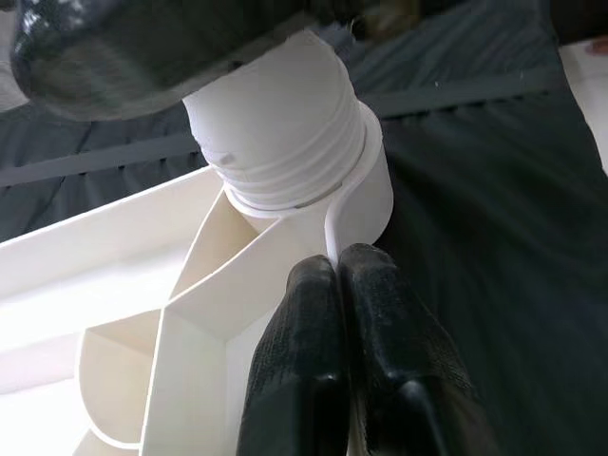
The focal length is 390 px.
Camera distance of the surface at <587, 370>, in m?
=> Somewhere near 0.114 m.
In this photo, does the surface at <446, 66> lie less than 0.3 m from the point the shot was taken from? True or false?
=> true
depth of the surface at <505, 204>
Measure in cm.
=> 15.0 cm from the camera.
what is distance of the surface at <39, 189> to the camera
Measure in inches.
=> It's about 10.7 in away.
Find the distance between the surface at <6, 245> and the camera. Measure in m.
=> Roughly 0.209 m.
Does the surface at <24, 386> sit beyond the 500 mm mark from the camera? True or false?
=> false
